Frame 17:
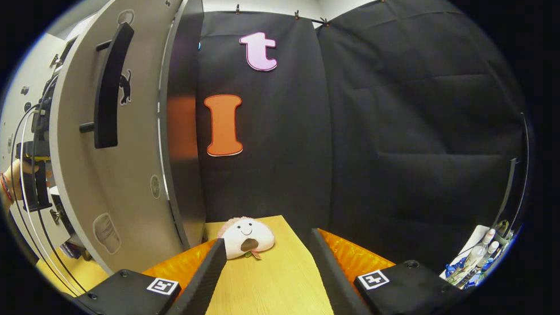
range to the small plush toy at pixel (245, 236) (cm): 53.8
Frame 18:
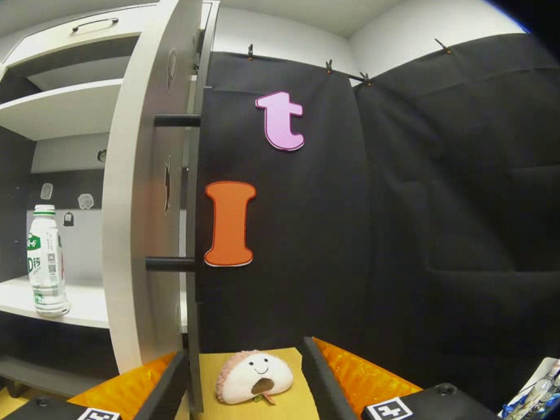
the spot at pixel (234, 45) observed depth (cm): 106.0
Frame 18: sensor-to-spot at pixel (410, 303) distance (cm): 84.7
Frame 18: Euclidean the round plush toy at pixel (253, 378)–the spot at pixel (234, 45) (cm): 153.5
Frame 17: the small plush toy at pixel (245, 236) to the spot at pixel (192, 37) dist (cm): 79.8
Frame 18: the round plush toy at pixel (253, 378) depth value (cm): 49.9
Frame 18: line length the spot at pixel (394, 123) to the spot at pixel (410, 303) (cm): 84.7
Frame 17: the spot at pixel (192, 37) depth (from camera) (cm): 43.4
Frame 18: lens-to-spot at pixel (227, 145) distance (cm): 89.5
